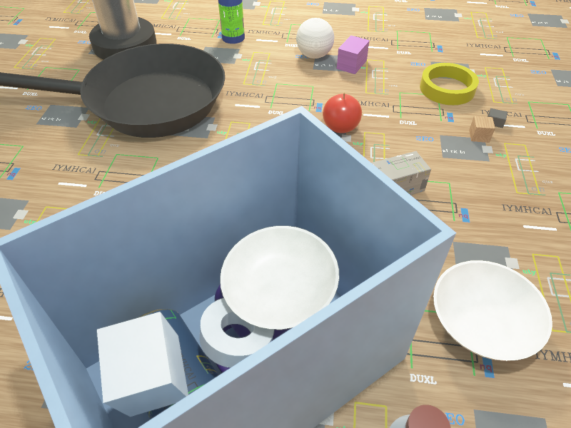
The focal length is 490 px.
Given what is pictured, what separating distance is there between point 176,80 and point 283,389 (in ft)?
2.223

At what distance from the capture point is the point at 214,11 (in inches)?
42.58

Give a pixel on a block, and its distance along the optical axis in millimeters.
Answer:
(482, 129), 769 millimeters

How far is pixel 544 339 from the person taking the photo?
0.524 metres

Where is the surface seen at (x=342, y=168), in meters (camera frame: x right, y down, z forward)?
(0.053, -0.043, 0.462)

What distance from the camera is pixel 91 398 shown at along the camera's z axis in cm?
44.0

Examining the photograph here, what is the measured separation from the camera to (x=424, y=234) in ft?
1.315

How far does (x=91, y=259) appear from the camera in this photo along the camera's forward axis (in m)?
0.437

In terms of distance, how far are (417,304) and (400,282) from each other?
7.7 centimetres

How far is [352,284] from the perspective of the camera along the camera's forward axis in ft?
1.820

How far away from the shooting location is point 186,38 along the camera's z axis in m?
1.006

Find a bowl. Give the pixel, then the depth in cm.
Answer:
[279,277], 50.0 cm

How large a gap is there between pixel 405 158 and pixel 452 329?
0.830 ft

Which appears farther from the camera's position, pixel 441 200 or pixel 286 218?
pixel 441 200

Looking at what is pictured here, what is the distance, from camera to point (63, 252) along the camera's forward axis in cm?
41.3

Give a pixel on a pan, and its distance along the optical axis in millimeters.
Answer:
(143, 88), 881 millimeters

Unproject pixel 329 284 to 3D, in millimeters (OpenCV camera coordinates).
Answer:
(43, 69, 477)

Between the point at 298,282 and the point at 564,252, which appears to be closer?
the point at 298,282

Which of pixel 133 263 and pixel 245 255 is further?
pixel 245 255

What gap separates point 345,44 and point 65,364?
0.732 meters
